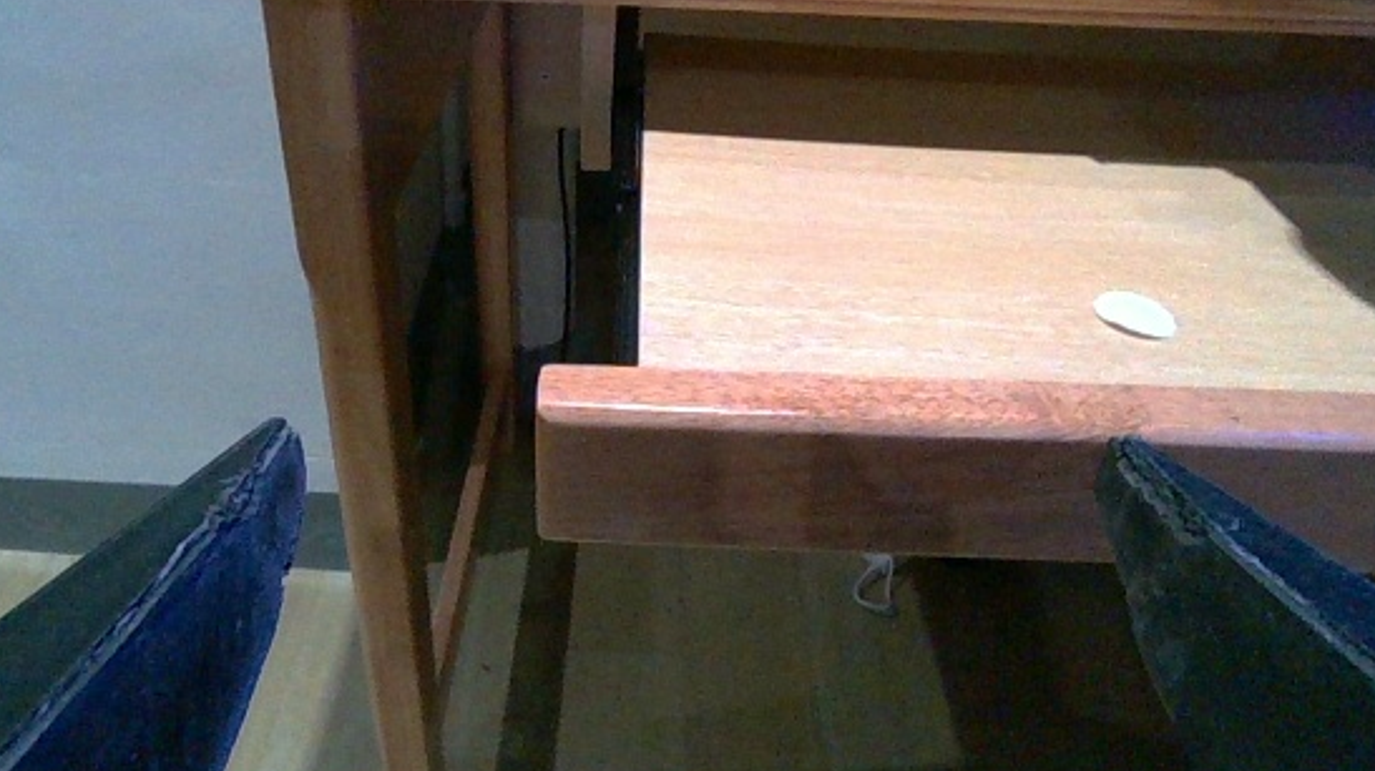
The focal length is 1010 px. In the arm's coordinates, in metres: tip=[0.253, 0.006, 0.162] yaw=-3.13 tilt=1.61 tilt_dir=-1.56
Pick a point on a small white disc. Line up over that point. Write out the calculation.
Small white disc: at (1132, 310)
Where the gripper would land: below the image
Gap right in the image ≈ 0.159 m
Gap up in the image ≈ 0.192 m
Image right, in the arm's axes = (cos(yaw), sin(yaw)) = (cos(-3.13), sin(-3.13)) = (-1.000, -0.012)
Image up, in the arm's axes = (-sin(yaw), cos(yaw)) = (0.012, -1.000)
Move = gap right × image right + gap up × image up = 0.159 × (-1.000, -0.012) + 0.192 × (0.012, -1.000) = (-0.157, -0.194) m
Target = tip + move = (0.253, 0.006) + (-0.157, -0.194) = (0.096, -0.188) m
Length of the move = √((-0.157)² + (-0.194)²) = 0.250 m
Lined up to begin with (within 0.02 m)? 0.250 ≥ 0.02, so no
